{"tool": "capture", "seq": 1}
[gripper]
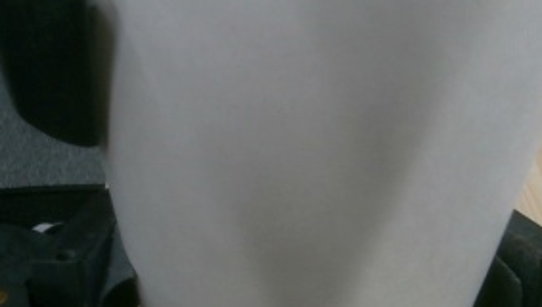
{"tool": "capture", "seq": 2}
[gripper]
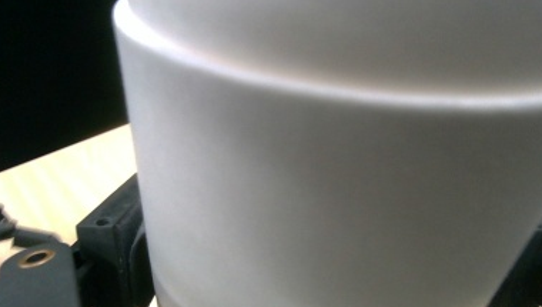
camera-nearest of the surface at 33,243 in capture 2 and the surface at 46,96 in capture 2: surface at 33,243 in capture 2
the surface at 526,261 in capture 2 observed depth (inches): 2.7
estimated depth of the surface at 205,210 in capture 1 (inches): 2.1
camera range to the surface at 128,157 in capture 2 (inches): 20.9
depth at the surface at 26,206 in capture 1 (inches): 14.9
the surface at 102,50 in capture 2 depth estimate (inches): 27.1
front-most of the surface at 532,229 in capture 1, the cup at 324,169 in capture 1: cup at 324,169 in capture 1
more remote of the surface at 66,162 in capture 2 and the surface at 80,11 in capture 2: surface at 80,11 in capture 2
